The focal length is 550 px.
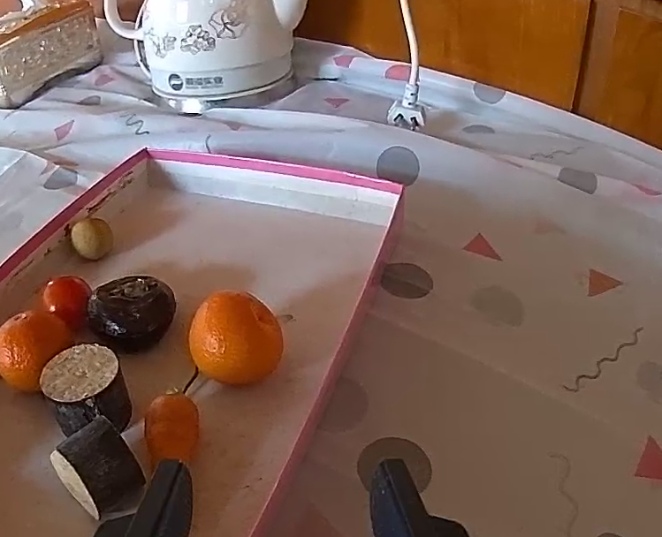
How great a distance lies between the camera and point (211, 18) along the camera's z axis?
451 millimetres

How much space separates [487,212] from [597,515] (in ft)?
0.733

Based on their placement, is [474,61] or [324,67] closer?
[474,61]

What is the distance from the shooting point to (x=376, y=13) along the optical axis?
1.749 feet

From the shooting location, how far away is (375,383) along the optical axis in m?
0.243

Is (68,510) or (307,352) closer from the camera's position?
(68,510)

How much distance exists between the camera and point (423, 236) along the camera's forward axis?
1.114 ft

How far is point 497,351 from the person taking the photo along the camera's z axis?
26.6 centimetres

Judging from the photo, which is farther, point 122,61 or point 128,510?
point 122,61

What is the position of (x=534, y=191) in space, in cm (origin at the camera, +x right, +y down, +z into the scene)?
(14.7, -5.8, 37.2)

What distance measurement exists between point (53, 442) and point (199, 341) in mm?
80

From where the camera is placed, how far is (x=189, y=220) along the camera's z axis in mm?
341

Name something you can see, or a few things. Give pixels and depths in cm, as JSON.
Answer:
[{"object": "white kettle", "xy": [217, 26], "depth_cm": 45.4}, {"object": "tissue box", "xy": [27, 52], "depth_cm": 55.9}, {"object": "smaller orange", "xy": [25, 350], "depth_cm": 20.7}, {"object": "large orange", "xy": [235, 336], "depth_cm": 21.5}, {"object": "small oblong orange fruit", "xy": [171, 425], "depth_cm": 19.5}, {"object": "dark round fruit", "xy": [131, 313], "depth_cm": 23.9}]

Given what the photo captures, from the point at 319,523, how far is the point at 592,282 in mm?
235

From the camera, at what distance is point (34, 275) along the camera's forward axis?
0.281 metres

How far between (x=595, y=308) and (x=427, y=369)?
0.417ft

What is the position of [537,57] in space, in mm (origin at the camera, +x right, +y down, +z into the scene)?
(201, -205, 470)

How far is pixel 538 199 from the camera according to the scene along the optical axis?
0.370 m
